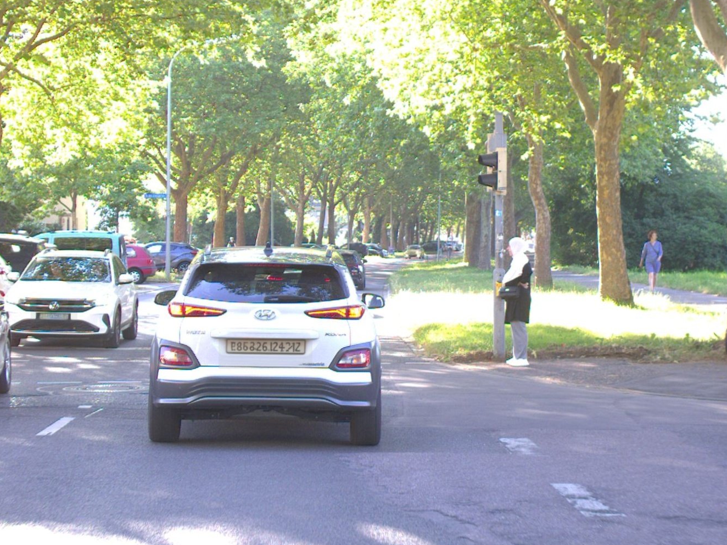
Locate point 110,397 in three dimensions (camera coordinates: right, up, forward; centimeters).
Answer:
(-260, -128, 1930)

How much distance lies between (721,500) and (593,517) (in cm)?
122

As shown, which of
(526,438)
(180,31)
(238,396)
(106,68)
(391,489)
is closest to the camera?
(391,489)

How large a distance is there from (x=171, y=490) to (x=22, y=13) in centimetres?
3580

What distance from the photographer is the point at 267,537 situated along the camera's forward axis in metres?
10.1

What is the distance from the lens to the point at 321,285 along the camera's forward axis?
1395cm

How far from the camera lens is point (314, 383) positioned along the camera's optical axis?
13.7 meters

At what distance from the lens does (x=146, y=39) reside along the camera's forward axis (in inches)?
1596

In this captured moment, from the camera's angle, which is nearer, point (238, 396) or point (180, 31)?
point (238, 396)

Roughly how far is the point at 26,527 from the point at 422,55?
113 ft

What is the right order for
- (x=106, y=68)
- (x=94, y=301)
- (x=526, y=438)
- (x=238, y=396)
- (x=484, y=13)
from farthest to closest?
(x=106, y=68) → (x=484, y=13) → (x=94, y=301) → (x=526, y=438) → (x=238, y=396)

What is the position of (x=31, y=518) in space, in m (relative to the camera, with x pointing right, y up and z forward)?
(-1.90, -1.40, 10.72)

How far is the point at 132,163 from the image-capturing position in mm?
60673

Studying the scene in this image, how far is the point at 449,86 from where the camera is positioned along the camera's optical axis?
2022 inches

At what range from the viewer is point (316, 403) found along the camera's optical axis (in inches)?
537

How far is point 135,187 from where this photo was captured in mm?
71153

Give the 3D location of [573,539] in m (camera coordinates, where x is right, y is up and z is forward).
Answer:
(1.12, -1.42, 10.11)

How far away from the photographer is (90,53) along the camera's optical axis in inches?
1911

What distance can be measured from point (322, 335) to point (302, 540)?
12.2 feet

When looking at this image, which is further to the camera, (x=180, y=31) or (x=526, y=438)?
(x=180, y=31)

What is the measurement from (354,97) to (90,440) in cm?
5227

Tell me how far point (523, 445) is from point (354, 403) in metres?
2.06
